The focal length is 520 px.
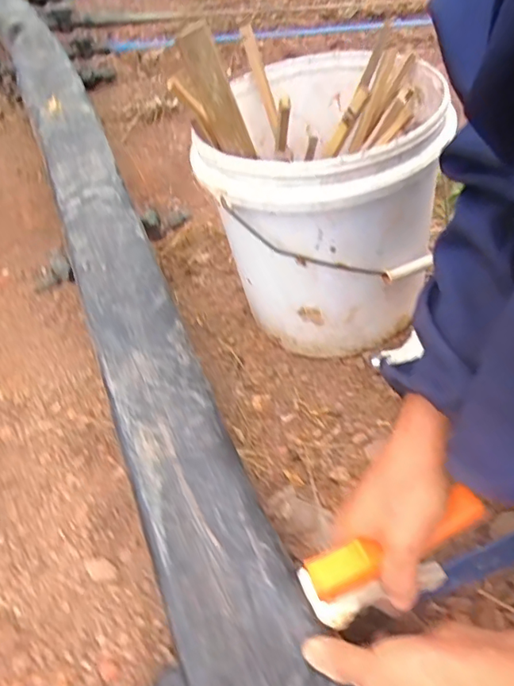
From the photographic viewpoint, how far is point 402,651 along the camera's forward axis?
0.334 metres

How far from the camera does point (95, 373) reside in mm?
650

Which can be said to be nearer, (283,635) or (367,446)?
(283,635)

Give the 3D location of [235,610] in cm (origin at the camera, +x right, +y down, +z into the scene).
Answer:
(-1.6, 19.7, 38.7)

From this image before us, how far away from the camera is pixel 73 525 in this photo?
1.585 feet

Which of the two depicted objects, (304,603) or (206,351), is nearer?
(304,603)

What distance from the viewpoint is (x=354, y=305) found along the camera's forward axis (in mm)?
572

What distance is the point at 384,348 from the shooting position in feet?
2.074

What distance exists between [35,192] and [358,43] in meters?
0.847

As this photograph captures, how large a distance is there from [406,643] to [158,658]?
204mm

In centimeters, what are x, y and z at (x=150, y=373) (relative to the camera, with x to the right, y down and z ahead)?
(-10.3, 2.9, 50.6)

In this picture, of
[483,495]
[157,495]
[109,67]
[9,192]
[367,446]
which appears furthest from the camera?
[109,67]

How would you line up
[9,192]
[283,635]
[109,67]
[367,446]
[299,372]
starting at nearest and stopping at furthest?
[283,635] < [367,446] < [299,372] < [9,192] < [109,67]

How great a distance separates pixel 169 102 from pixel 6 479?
782 millimetres

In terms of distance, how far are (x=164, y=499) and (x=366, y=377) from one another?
28.8cm

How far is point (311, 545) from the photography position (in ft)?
1.579

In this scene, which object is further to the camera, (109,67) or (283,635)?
(109,67)

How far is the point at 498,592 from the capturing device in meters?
0.458

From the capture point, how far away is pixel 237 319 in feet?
2.285

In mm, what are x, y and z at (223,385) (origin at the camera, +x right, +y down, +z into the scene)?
(-39, 49, 606)

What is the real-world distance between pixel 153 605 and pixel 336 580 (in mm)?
181

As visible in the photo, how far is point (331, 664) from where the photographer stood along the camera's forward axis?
0.364 m

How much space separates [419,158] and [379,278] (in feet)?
0.428
